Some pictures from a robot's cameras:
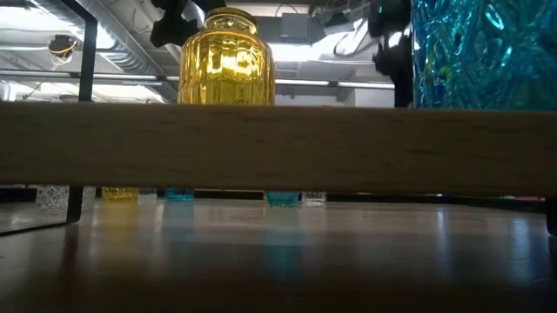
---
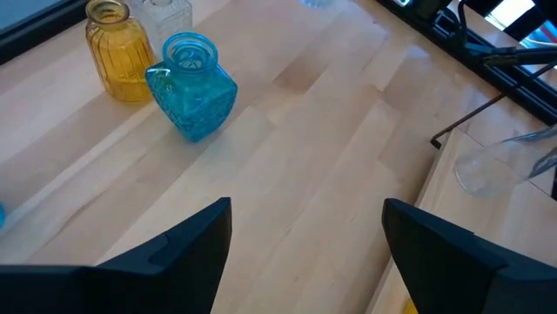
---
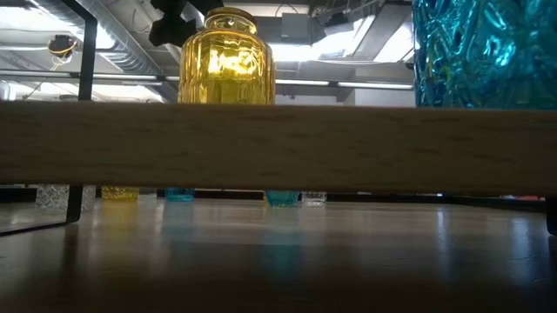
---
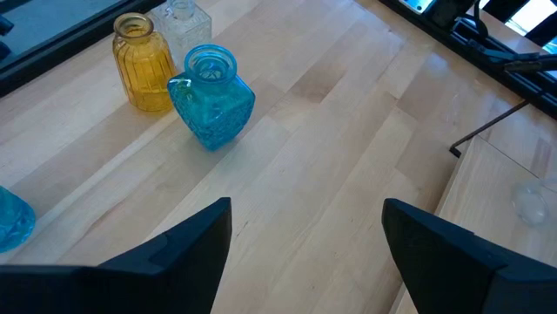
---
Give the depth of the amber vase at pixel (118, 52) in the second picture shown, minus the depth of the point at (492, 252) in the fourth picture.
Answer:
21.5 centimetres
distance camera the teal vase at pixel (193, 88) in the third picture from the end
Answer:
approx. 26.1 centimetres
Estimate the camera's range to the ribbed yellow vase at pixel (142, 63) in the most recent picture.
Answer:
approx. 29.2 centimetres
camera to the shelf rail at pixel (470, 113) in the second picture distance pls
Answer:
approx. 38.3 centimetres
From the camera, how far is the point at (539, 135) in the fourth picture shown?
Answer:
approx. 49.1 centimetres
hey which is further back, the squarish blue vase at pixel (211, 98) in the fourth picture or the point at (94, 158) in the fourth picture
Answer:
the point at (94, 158) in the fourth picture
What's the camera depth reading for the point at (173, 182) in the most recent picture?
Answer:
approx. 33.1 centimetres
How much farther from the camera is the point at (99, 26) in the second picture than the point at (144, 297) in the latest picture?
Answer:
20.9 centimetres
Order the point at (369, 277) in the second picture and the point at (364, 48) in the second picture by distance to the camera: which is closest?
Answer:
the point at (369, 277) in the second picture
